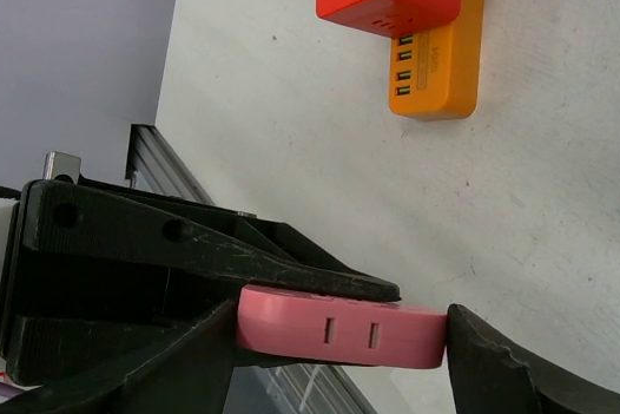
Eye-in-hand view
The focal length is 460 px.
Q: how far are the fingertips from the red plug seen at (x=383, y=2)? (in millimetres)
It's 173 mm.
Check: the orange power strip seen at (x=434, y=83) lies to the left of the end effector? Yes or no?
No
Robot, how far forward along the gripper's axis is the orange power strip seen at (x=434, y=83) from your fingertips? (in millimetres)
Roughly 178 mm.
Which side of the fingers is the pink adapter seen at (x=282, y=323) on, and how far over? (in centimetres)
Probably 1.6 cm to the left.
